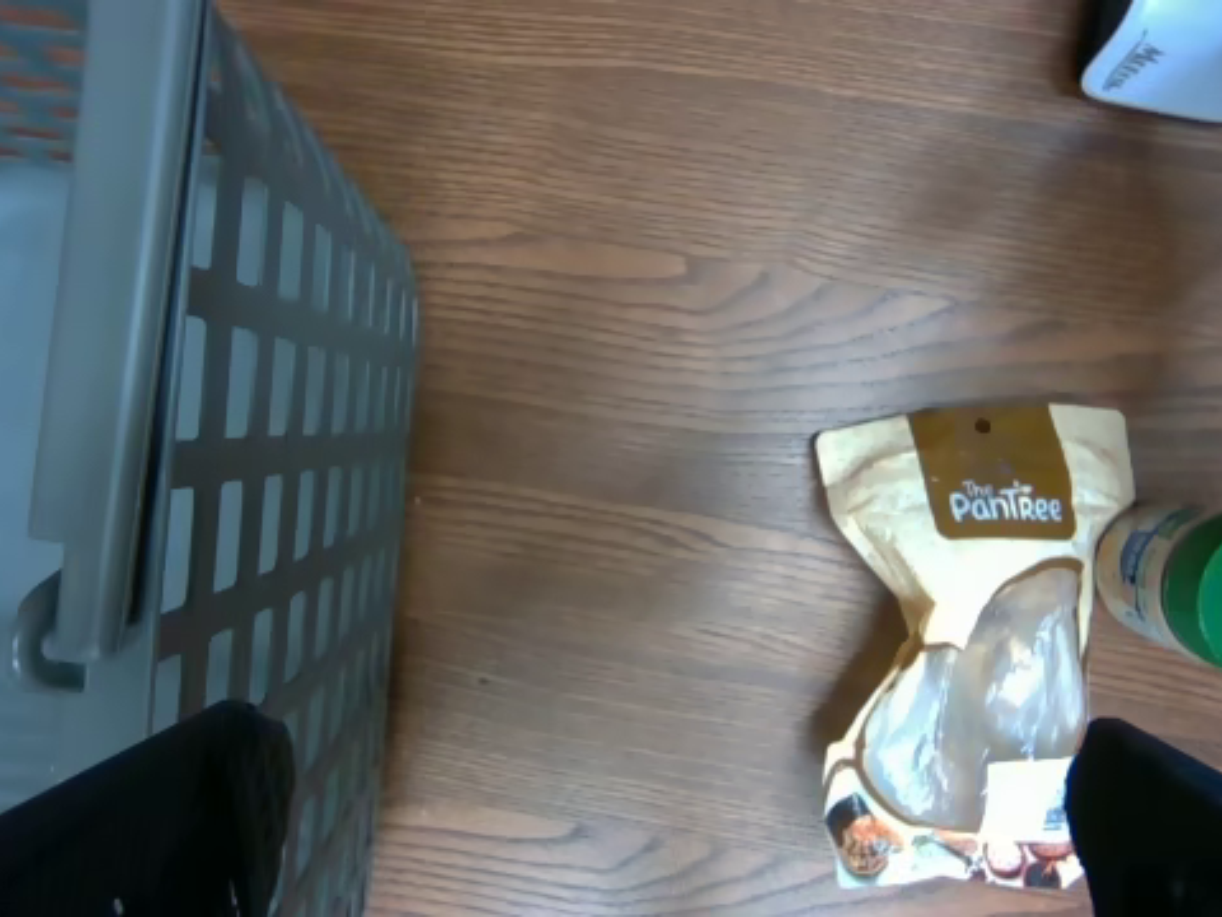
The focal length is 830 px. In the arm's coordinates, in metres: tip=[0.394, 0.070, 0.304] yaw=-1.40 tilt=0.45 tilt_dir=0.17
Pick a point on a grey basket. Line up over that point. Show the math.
Grey basket: at (136, 291)
Going straight down, the gripper lands at: (670, 524)
Error right in the image ≈ -0.085 m
Error up in the image ≈ 0.059 m
Image right, in the arm's axes = (cos(yaw), sin(yaw)) = (cos(-1.40), sin(-1.40)) = (0.170, -0.985)
Image up, in the arm's axes = (-sin(yaw), cos(yaw)) = (0.985, 0.170)
Move = error right × image right + error up × image up = -0.085 × (0.170, -0.985) + 0.059 × (0.985, 0.170) = (0.044, 0.094) m
Target = tip + move = (0.394, 0.070) + (0.044, 0.094) = (0.438, 0.164) m
Distance to move = √(0.044² + 0.094²) = 0.104 m
Lined up to begin with (within 0.02 m)? 0.104 ≥ 0.02, so no
